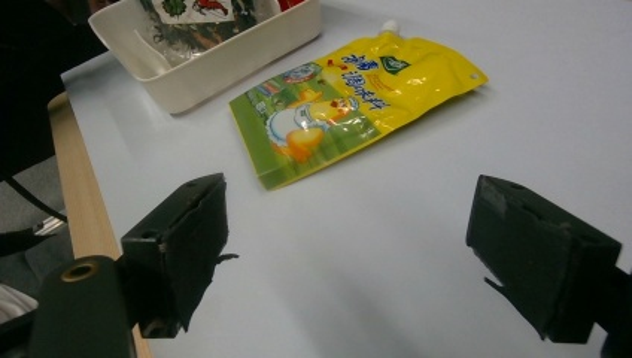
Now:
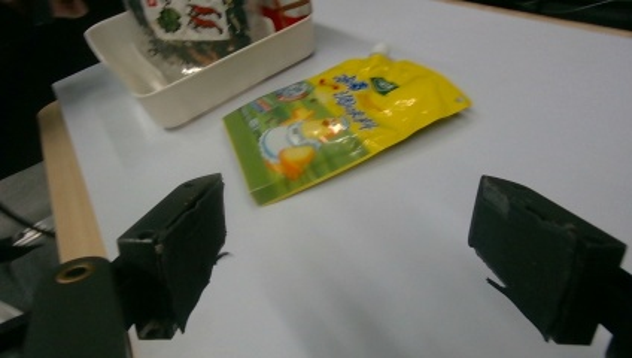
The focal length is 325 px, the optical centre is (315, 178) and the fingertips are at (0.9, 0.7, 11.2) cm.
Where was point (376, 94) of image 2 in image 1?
[386, 73]
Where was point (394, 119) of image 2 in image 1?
[406, 98]
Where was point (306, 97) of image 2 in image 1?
[313, 79]
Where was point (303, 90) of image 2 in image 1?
[310, 71]
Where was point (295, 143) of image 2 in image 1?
[303, 126]
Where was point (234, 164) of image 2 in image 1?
[241, 149]
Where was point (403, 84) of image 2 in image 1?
[414, 62]
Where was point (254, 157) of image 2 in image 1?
[261, 141]
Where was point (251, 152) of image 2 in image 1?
[258, 136]
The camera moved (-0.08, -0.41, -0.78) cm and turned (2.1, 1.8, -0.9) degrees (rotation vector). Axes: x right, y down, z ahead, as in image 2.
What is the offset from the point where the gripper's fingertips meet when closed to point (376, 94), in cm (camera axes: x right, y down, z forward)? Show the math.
Match in image 1: (386, 73)
Lens distortion: small
Without the rotation = (386, 73) rotated by (-2.1, -1.8, 0.9) degrees = (376, 88)
Parallax in y = 88 - 94 = -6 px, too small to triangulate
Estimated depth ~ 30.4 cm
Right of the camera = (x - centre x) * depth / focal length = (376 - 315) * 30.4 / 325 = 5.7 cm
Down from the camera = (y - centre y) * depth / focal length = (94 - 178) * 30.4 / 325 = -7.9 cm
Offset = (right, down, depth) - fingertips = (5.7, -7.9, 30.4) - (0.9, 0.7, 11.2) = (4.8, -8.6, 19.2) cm
Would the fingertips close on that exact spot? no
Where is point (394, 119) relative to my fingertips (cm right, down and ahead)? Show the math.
Match in image 1: (406, 98)
Lens distortion: small
Without the rotation = (406, 98) rotated by (-2.1, -1.8, 0.9) degrees = (396, 112)
Parallax in y = 112 - 119 = -7 px, too small to triangulate
Estimated depth ~ 27.6 cm
Right of the camera = (x - centre x) * depth / focal length = (394 - 315) * 27.6 / 325 = 6.7 cm
Down from the camera = (y - centre y) * depth / focal length = (119 - 178) * 27.6 / 325 = -5.0 cm
Offset = (right, down, depth) - fingertips = (6.7, -5.0, 27.6) - (0.9, 0.7, 11.2) = (5.8, -5.7, 16.4) cm
Would the fingertips close on that exact spot? no
